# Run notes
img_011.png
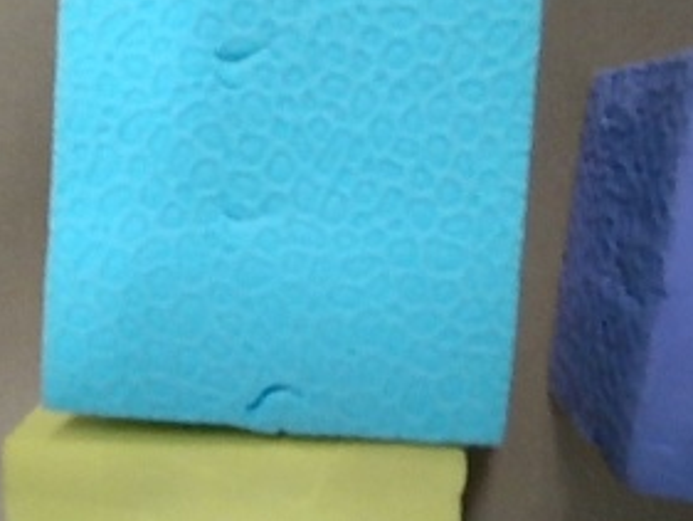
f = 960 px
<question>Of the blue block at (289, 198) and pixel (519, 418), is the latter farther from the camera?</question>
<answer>Yes.</answer>
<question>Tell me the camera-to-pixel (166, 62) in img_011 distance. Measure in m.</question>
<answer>0.116 meters.</answer>
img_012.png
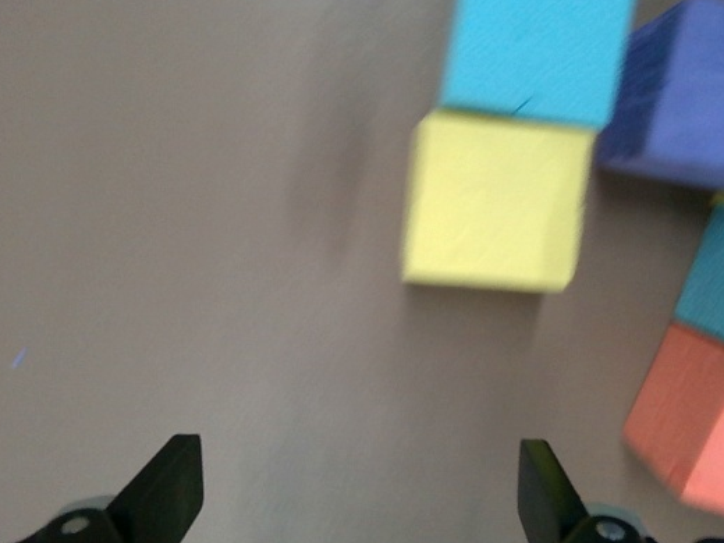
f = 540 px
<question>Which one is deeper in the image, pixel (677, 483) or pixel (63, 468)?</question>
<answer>Pixel (63, 468).</answer>
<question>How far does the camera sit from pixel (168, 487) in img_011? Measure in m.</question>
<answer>0.125 meters.</answer>
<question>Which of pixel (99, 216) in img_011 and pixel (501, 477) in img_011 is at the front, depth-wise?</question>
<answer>Pixel (99, 216) in img_011.</answer>
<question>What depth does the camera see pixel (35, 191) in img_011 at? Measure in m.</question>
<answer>0.177 meters.</answer>
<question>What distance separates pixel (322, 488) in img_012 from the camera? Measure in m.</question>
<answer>0.278 meters.</answer>
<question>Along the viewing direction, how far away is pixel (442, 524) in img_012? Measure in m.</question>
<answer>0.277 meters.</answer>
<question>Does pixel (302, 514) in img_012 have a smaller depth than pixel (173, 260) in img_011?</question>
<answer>No.</answer>
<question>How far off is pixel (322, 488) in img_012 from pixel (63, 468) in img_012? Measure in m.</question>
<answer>0.133 meters.</answer>
